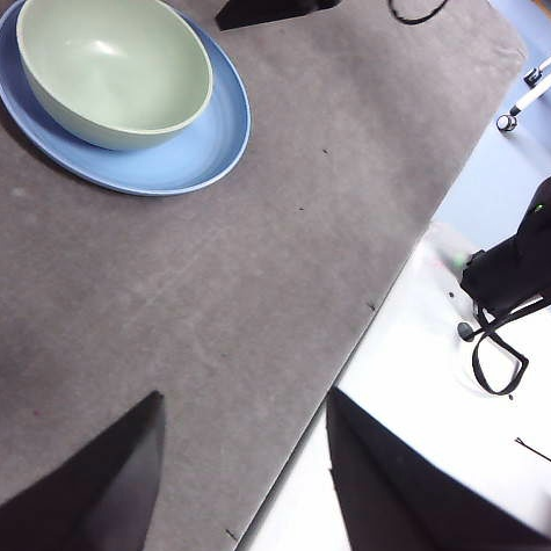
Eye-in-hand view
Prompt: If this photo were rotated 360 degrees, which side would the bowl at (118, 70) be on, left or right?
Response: left

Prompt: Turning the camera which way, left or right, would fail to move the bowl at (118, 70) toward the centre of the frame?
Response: right

